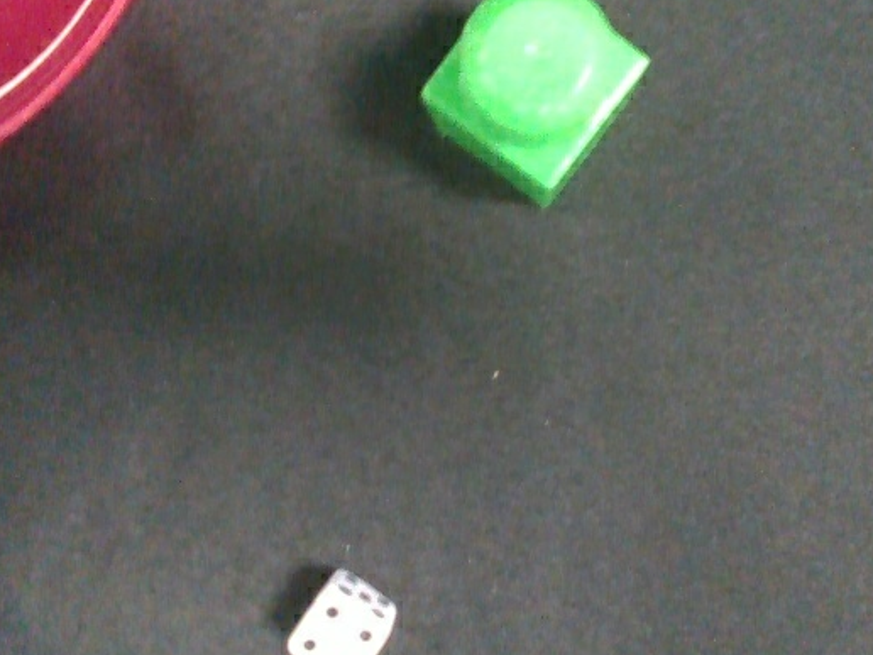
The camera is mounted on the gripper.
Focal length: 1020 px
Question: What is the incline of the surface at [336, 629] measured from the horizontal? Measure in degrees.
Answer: 3°

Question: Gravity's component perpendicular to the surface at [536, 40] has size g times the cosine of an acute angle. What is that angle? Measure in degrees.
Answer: 6°

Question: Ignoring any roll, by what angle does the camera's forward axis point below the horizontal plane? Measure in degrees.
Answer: 85°

